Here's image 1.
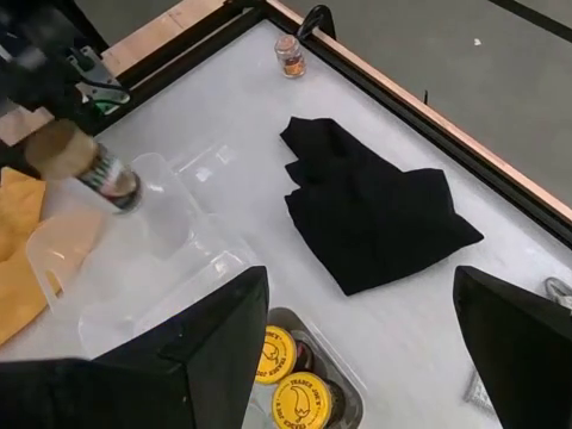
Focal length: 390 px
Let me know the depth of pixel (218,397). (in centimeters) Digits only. 7.3
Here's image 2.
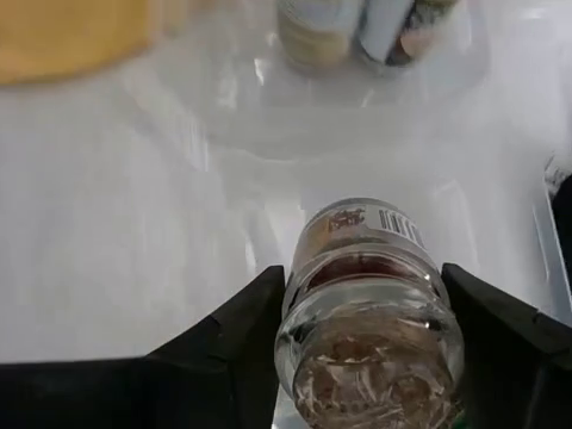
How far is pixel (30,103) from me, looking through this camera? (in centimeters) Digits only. 30.4
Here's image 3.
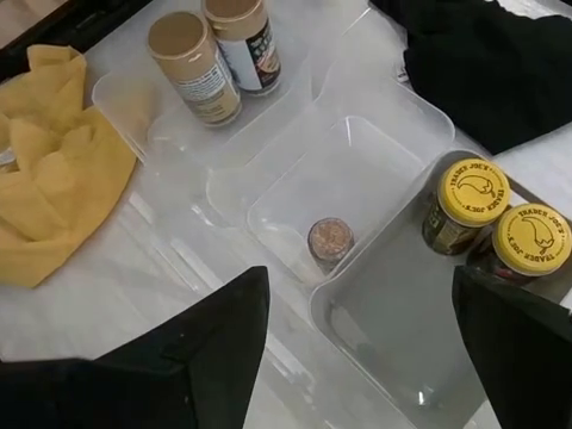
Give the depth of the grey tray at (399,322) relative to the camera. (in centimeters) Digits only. 34.5
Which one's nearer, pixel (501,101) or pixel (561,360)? pixel (561,360)
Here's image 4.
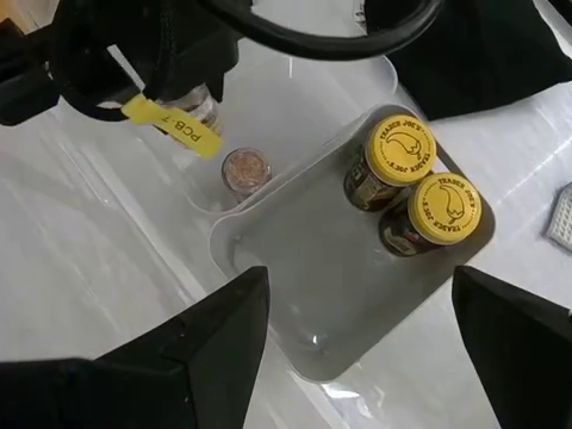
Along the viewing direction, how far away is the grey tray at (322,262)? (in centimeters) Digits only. 35.4
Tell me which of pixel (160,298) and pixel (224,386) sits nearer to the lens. pixel (224,386)
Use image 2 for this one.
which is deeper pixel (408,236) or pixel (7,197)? pixel (7,197)
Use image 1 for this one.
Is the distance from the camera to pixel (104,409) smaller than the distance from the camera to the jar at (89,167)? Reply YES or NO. YES
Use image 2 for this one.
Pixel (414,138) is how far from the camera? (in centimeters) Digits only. 29.6
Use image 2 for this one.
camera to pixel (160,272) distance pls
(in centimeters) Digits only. 28.0
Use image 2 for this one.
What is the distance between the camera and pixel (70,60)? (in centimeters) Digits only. 29.8
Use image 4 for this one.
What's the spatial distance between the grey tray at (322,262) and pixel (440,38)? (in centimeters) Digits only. 24.9
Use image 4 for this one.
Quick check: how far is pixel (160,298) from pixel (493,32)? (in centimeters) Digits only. 39.9
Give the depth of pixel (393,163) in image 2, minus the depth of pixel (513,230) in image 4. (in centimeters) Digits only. -7.7
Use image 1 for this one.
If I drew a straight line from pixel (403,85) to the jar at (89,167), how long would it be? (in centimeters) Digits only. 156.1
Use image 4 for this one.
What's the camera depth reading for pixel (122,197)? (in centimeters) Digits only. 36.6
